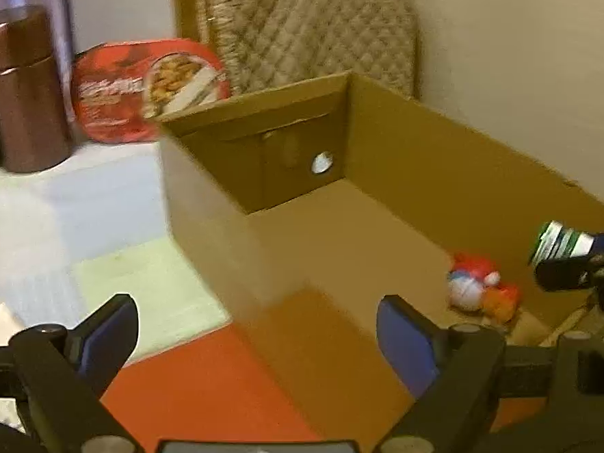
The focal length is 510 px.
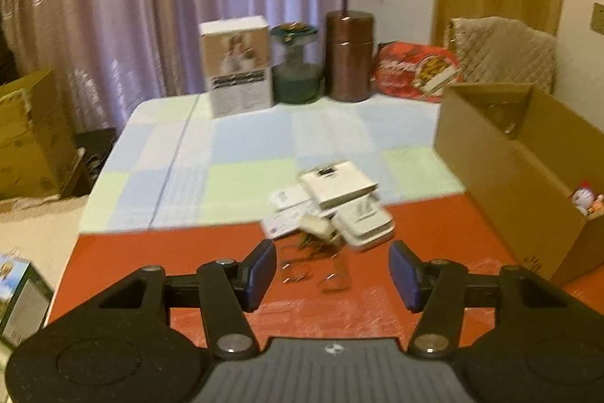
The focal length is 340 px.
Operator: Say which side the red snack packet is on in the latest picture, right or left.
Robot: Right.
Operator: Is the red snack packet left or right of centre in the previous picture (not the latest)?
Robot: Left.
